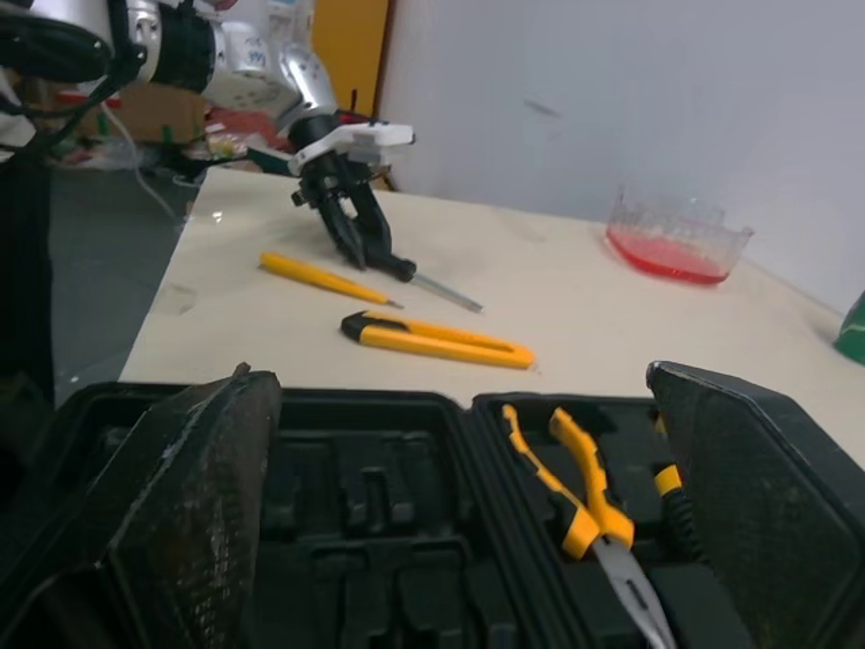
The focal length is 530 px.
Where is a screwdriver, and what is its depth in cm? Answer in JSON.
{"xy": [287, 267], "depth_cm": 43.7}
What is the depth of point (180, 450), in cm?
6.4
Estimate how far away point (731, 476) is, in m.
0.074
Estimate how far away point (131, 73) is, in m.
0.378
